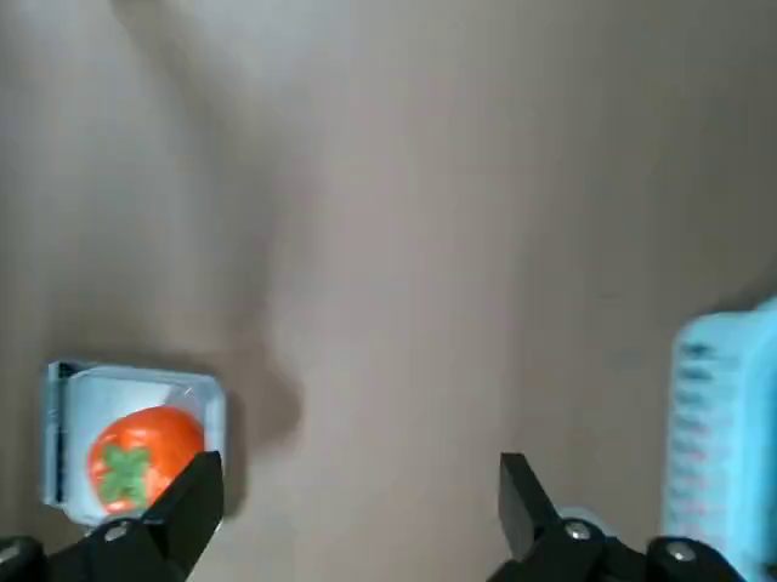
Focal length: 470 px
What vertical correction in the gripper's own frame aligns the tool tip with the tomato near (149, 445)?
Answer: down by 7.8cm
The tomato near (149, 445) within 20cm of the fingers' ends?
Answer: no
